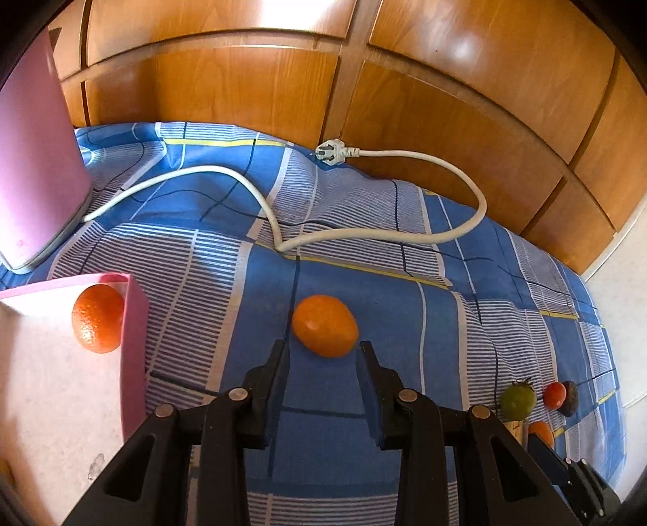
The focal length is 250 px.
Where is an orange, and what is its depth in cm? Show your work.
Pixel: (326, 326)
Opposite edges: (305, 347), (345, 305)
Span in pixels = √((345 − 305)² + (347 − 305)²) = 58 px
Physical span ≈ 3.3 cm
Distance from the camera = focal length × physical span / span in pixels = 250 × 3.3 / 58 = 14.2 cm
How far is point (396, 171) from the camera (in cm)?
28.3
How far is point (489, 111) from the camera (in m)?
0.20
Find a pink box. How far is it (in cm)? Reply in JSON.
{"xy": [134, 324], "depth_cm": 10.3}
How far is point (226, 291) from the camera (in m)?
0.15
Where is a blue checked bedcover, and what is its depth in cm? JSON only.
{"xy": [404, 316], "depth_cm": 16.7}
